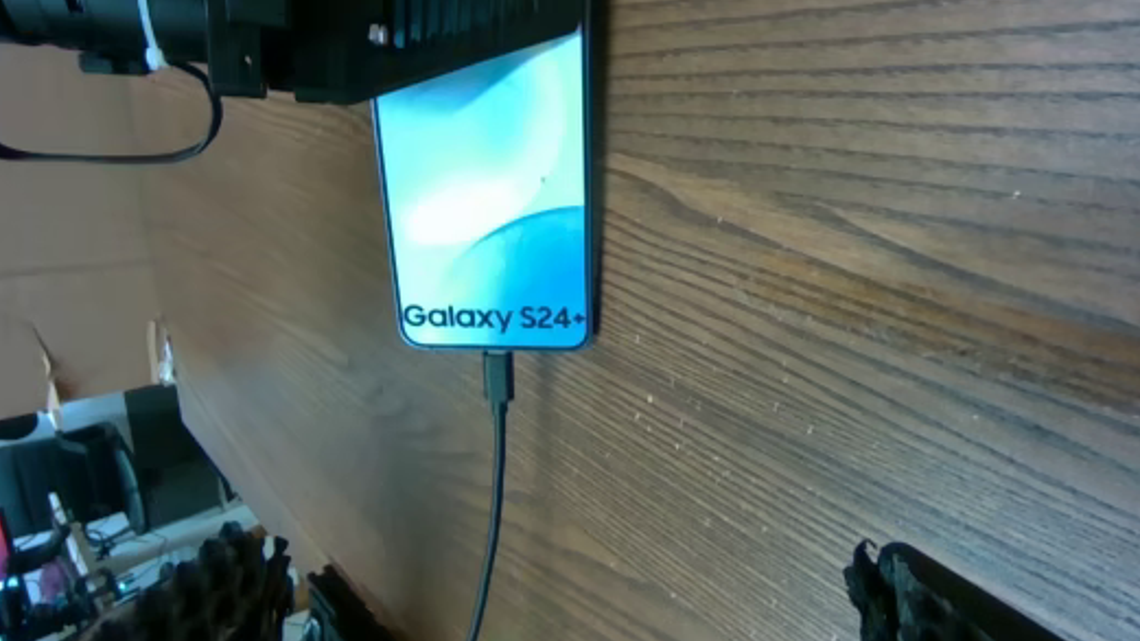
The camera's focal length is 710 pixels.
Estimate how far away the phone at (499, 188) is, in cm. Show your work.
True size ≈ 7.2 cm
Edges: (383, 191), (589, 186)
Size in the image = √((589 - 383)² + (191 - 186)²) = 206 px
Depth = focal length · true size / size in the image = 710 · 7.2 / 206 = 24.8 cm
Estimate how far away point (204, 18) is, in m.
0.19
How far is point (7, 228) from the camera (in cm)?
68.8
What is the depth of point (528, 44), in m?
0.22
